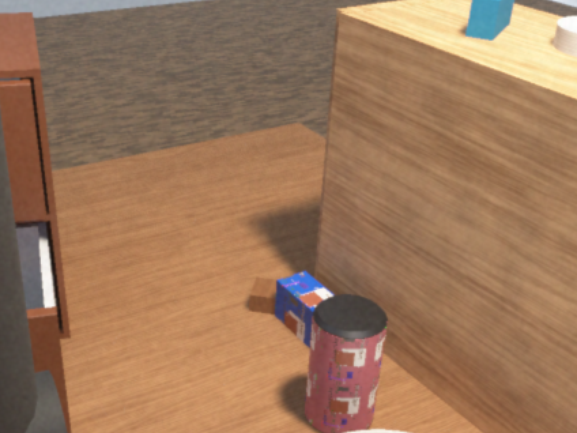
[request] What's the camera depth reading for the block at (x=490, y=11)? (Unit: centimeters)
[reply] 70.0
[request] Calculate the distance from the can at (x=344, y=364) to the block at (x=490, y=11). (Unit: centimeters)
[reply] 32.9
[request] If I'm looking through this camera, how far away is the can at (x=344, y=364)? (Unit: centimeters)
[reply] 68.1
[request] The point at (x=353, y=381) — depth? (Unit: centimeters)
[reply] 69.1
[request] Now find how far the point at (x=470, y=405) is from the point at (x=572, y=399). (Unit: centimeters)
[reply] 12.3
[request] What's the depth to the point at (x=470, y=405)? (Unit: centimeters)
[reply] 75.0
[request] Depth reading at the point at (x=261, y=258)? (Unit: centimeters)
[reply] 100.6
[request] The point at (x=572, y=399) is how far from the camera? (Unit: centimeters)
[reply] 64.7
